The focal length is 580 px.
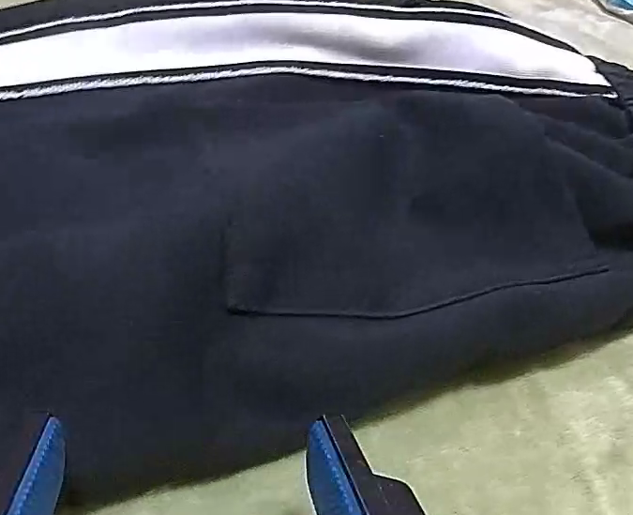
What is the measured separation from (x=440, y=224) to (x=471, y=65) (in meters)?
0.119

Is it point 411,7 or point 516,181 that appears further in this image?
point 411,7

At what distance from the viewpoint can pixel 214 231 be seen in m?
0.189

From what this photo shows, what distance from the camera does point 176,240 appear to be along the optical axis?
0.180 m

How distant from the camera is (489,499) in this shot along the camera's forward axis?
0.167 m

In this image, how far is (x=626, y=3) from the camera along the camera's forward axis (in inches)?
27.76

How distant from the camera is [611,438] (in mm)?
192

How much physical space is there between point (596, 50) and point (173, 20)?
479 mm

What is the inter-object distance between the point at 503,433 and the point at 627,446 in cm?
5.8

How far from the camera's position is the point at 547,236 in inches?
9.44

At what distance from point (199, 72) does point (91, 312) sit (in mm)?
163

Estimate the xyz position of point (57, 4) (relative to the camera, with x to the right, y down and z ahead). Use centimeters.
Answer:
(-13.1, -13.8, 26.5)

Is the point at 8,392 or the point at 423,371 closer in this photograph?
the point at 8,392

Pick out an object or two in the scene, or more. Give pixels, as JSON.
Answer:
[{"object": "pants", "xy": [81, 224]}]

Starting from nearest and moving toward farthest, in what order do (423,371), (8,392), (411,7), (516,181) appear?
(8,392) → (423,371) → (516,181) → (411,7)

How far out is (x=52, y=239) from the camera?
6.71 inches

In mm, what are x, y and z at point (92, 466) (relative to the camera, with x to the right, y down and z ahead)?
(-59, 57, 141)

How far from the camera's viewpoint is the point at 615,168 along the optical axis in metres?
0.266
